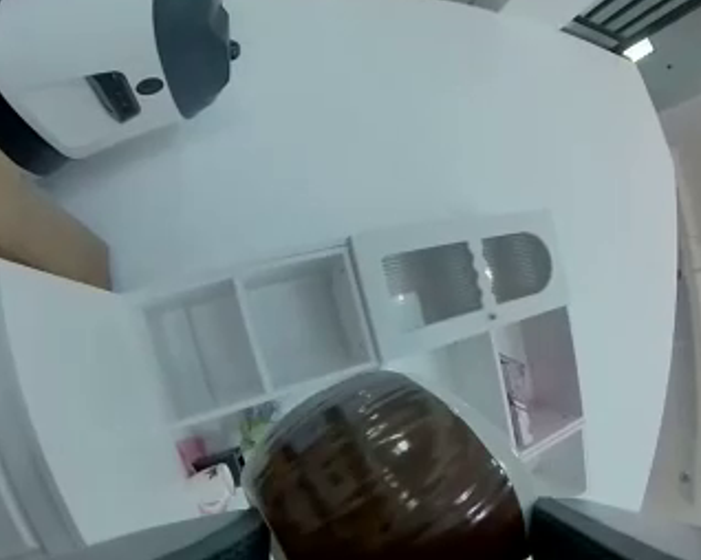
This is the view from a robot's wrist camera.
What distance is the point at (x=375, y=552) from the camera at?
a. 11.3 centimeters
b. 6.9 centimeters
b.
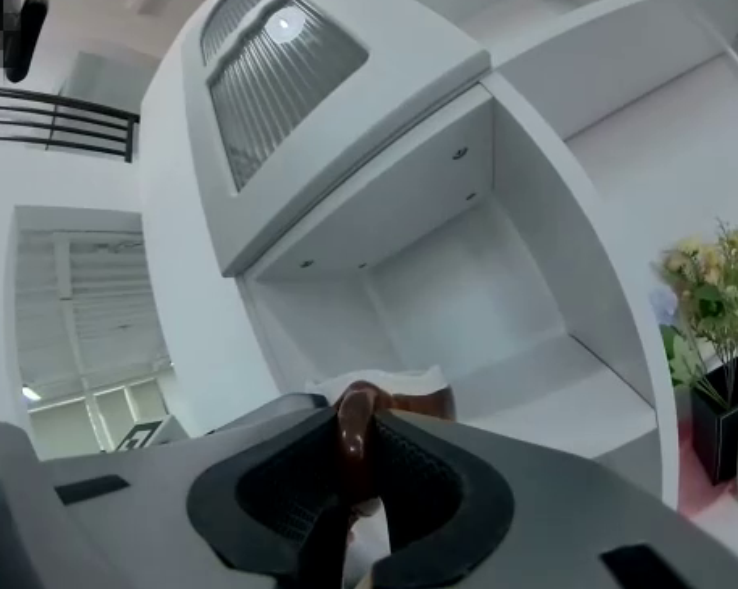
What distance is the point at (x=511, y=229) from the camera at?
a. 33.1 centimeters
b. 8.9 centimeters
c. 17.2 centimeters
a.
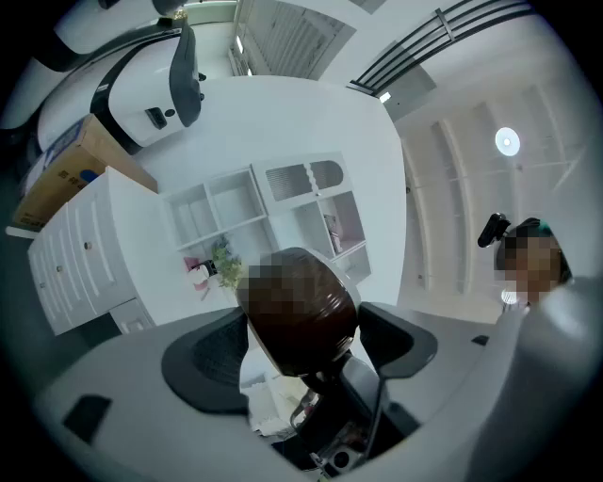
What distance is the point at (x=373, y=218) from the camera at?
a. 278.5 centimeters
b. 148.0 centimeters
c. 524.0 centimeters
b.
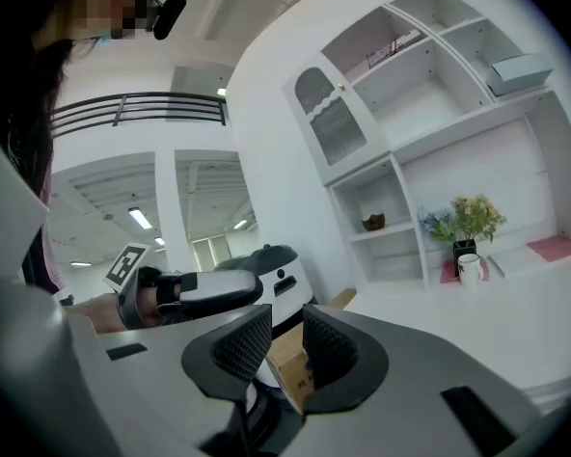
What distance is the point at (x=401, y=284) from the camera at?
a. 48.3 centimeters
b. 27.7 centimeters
a.
